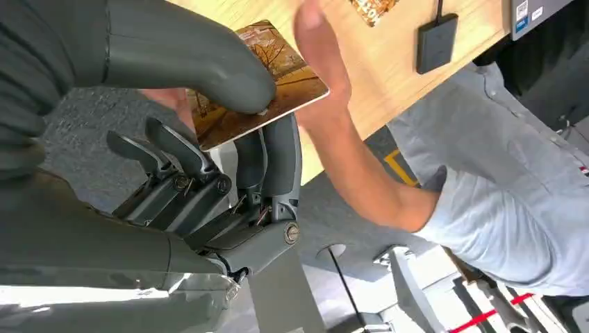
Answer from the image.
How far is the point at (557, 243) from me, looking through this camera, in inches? around 16.5 in
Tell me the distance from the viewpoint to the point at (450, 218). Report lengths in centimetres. around 39.9 cm
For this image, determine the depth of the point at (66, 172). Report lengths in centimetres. around 127.8 cm
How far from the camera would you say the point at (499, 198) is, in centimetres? around 41.1 cm
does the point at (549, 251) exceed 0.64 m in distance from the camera nope
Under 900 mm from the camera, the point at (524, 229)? yep
